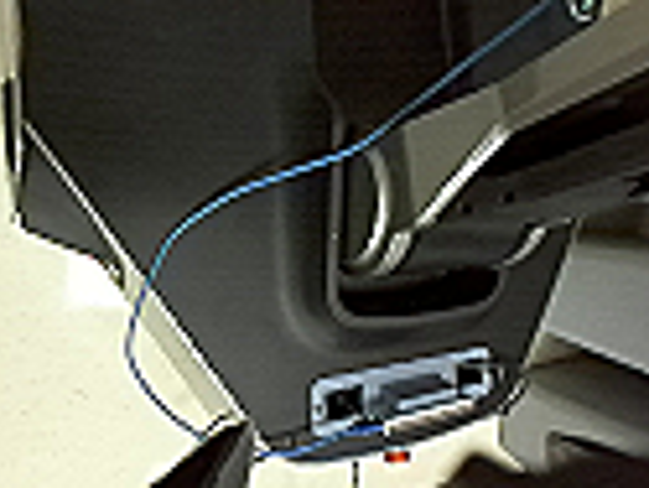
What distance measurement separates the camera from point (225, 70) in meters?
0.381

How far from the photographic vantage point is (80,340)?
65.4 cm

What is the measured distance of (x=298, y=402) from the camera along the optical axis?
415 mm

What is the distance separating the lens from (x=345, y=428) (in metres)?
0.431

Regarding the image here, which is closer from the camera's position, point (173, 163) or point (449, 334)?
point (173, 163)

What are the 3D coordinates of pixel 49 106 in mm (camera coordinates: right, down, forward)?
(-197, -99, 336)

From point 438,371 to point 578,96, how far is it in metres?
0.337

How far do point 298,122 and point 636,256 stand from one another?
2.463ft

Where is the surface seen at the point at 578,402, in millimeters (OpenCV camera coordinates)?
(525, 327, 974)

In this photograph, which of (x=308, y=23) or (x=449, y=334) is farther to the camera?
(x=449, y=334)

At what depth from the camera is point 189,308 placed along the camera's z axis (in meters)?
0.369

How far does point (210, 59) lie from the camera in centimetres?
37.7

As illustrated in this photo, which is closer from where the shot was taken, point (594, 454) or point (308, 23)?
point (594, 454)

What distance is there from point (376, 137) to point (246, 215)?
4.77 inches

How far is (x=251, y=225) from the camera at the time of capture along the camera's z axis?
0.387 m

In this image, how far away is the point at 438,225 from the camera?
0.359 metres

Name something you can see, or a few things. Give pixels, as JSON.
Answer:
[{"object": "blue cable", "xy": [163, 251]}]

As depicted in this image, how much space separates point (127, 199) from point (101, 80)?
9.1cm
